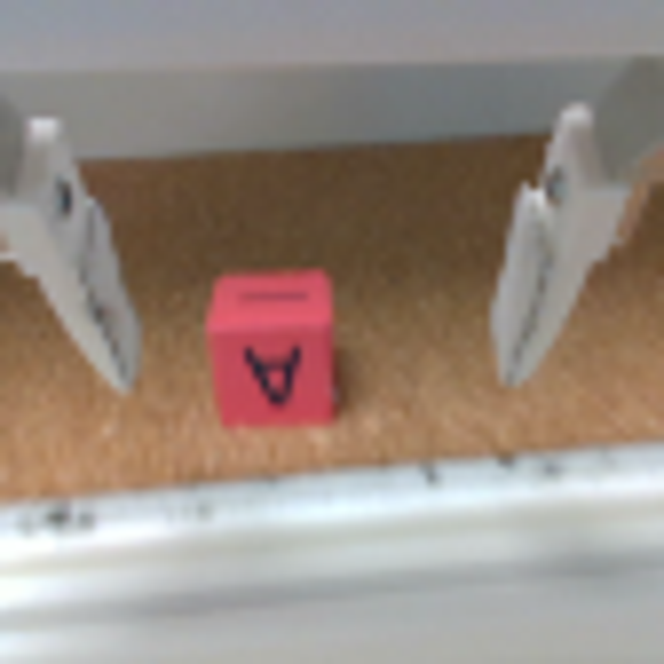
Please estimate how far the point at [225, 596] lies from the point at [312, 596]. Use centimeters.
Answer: They're about 2.2 cm apart.
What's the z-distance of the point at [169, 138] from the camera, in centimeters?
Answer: It's 47.0 cm away.
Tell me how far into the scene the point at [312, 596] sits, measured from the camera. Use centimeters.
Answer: 20.5 cm from the camera.
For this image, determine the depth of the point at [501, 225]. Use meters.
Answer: It's 0.377 m away.
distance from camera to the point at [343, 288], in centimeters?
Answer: Estimated at 32.4 cm.
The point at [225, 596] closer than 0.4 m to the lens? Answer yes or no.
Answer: yes
